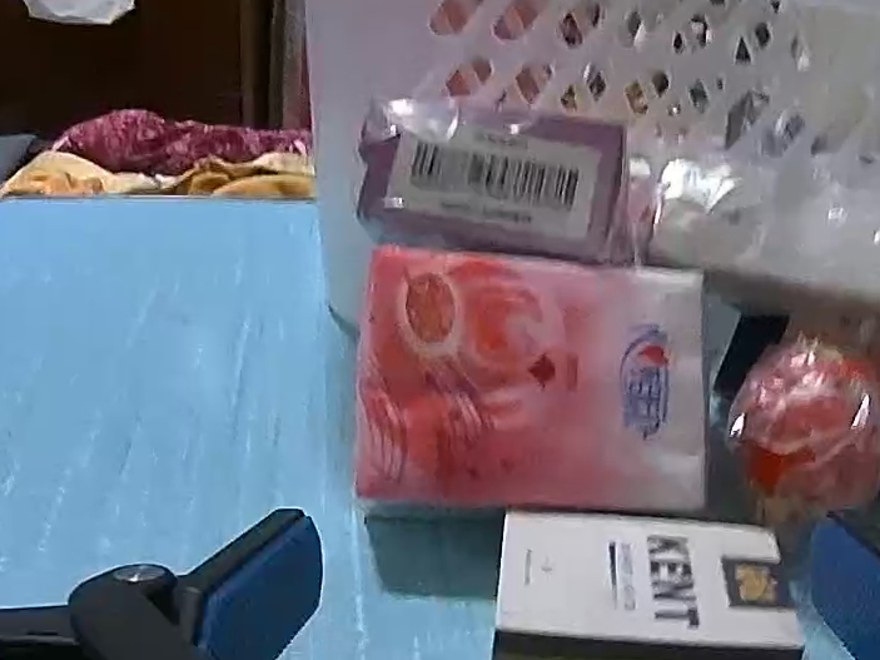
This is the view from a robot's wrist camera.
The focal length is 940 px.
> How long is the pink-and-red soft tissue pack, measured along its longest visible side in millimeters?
around 72 mm
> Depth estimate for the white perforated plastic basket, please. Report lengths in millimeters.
around 242 mm
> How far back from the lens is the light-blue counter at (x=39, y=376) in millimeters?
around 232 mm
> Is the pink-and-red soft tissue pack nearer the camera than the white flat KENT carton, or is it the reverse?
the white flat KENT carton
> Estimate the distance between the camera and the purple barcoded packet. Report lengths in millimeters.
around 204 mm
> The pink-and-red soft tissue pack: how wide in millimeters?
around 51 mm
